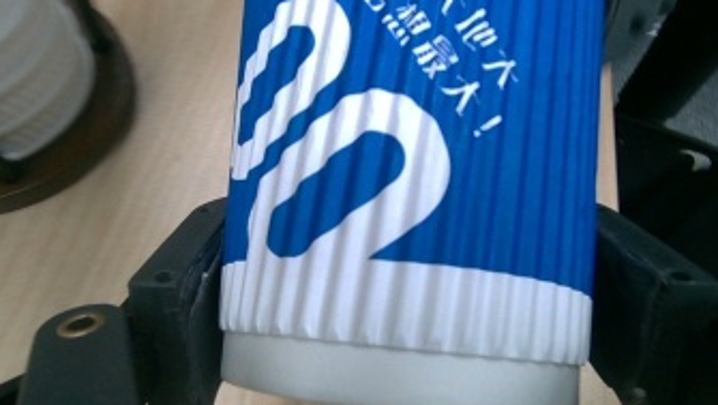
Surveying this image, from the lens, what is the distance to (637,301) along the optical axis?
2.81 inches

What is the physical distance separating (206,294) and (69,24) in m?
0.142

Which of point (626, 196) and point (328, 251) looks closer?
point (328, 251)

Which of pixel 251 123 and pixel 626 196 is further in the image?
pixel 626 196

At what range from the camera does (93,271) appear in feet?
0.530

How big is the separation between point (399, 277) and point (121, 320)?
0.130 feet

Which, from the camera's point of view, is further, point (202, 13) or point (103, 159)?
point (202, 13)

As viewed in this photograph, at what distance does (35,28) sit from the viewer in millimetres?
140

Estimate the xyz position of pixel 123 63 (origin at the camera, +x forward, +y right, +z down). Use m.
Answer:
(0.186, -0.097, -0.057)

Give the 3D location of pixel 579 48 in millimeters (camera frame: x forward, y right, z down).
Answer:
(66, 31, -22)

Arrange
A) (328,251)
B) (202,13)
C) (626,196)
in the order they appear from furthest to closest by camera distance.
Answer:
(626,196) > (202,13) > (328,251)

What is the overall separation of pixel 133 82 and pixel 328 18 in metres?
0.158

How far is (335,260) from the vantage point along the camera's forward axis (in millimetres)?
60

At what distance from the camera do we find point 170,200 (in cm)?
17.7

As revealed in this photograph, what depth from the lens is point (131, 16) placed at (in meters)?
0.211

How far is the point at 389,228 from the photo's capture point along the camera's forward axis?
6.0cm

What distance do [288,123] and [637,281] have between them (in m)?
0.058

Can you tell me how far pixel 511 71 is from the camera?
62 mm

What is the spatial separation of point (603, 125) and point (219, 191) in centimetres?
17.9

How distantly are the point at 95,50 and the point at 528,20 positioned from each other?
0.180 meters

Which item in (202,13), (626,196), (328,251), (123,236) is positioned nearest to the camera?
(328,251)

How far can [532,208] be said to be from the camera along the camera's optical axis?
0.062m

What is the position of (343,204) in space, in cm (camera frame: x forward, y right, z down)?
(6.1, -0.2, 0.0)
